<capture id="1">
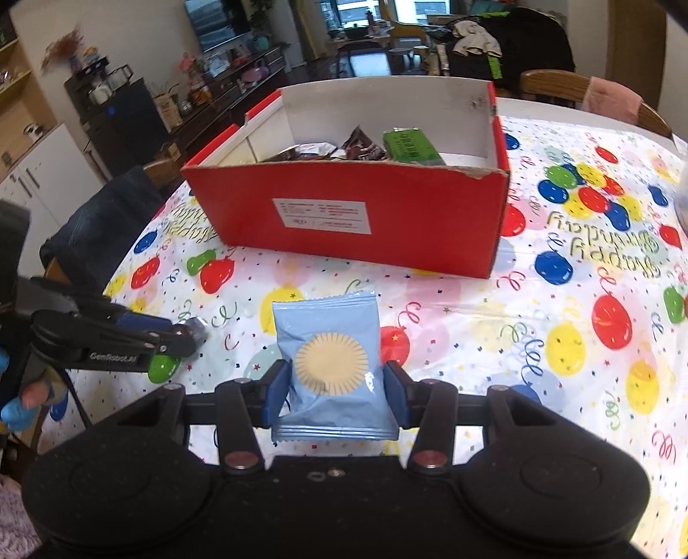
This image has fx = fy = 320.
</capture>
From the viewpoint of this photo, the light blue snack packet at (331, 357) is 15 centimeters away.
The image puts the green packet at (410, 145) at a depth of 31 centimeters.
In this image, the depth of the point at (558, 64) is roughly 114 centimeters.
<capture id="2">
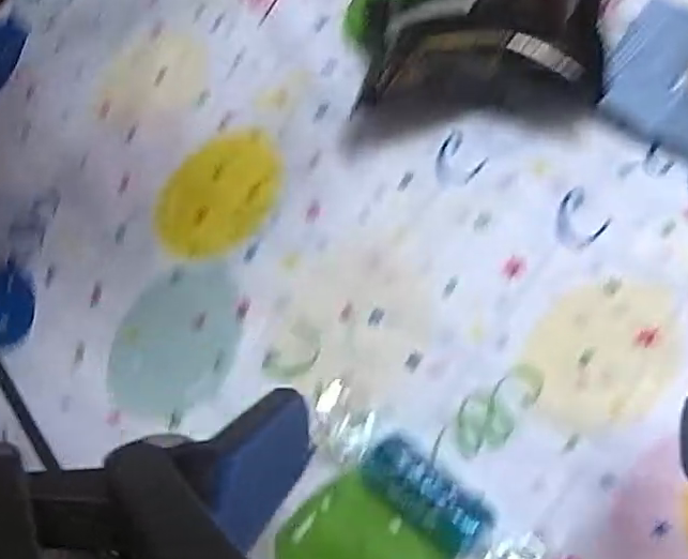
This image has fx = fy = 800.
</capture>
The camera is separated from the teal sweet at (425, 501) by 19 centimeters.
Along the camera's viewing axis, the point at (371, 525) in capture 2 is 19 centimeters out.
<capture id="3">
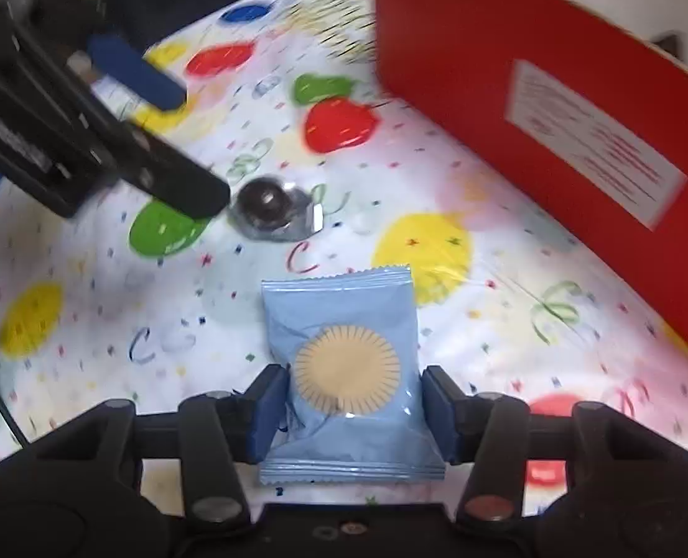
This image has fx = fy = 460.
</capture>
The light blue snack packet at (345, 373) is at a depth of 15 centimeters.
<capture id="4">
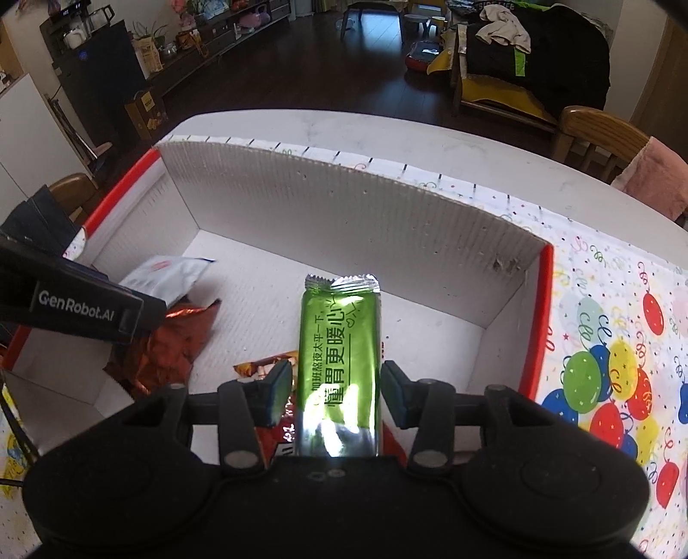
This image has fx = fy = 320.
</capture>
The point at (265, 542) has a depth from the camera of 4 centimeters.
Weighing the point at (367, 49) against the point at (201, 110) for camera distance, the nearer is the point at (201, 110).
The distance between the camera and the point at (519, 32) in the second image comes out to 22 centimeters.
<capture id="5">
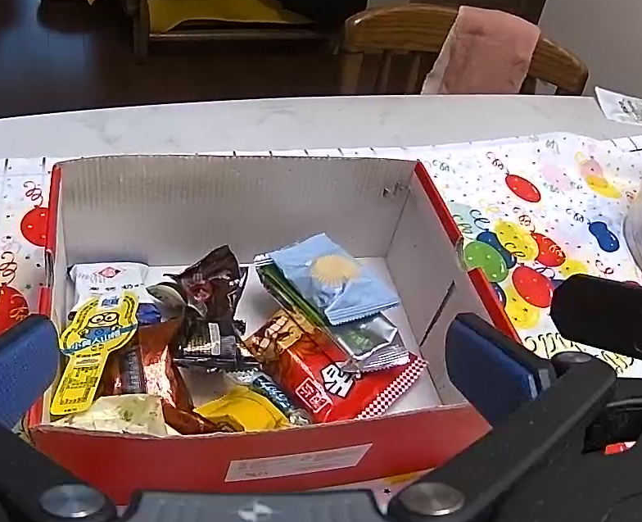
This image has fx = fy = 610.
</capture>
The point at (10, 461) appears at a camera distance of 7 centimeters.
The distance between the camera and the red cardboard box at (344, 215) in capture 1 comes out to 25 centimeters.
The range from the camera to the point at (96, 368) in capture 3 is 19 centimeters.
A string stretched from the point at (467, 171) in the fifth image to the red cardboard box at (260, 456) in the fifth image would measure 46 centimeters.
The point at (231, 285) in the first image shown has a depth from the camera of 31 centimeters.
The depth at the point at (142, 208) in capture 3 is 24 centimeters.
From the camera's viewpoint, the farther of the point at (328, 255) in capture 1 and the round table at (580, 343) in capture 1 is the point at (328, 255) in capture 1.
